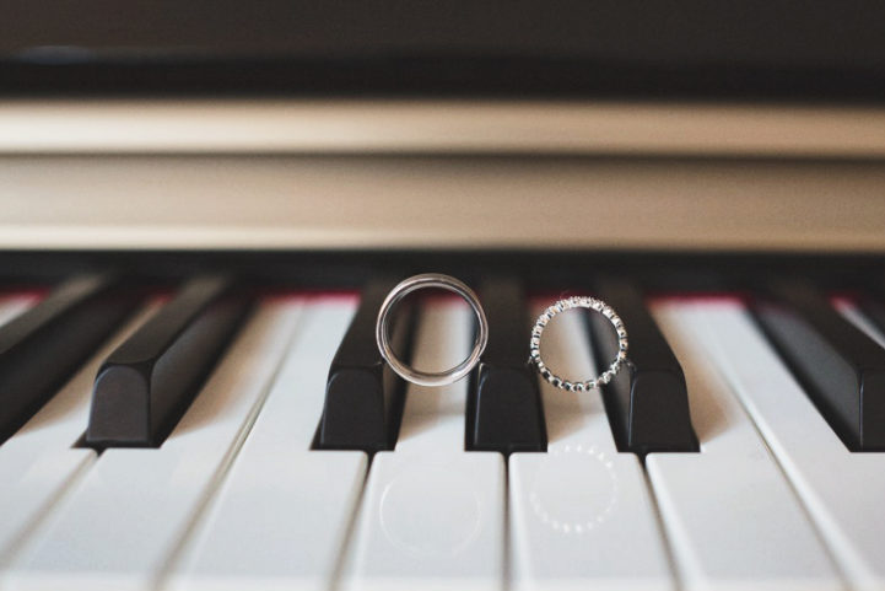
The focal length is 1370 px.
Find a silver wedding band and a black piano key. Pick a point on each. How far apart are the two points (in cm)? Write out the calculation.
Silver wedding band: pixel (387, 329), depth ~ 28.1 cm
Black piano key: pixel (505, 377), depth ~ 26.3 cm
Difference in the image plane ~ 2.6 cm
Depth difference = 28.1 - 26.3 = 1.8 cm
Total distance = sqrt(difference in the image plane**2 + depth difference**2) = sqrt(2.6**2 + 1.8**2) = 3.2 cm
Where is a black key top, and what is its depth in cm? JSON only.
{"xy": [842, 371], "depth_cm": 27.5}
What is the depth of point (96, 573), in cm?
22.2
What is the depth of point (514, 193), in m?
0.324
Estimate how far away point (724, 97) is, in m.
0.319
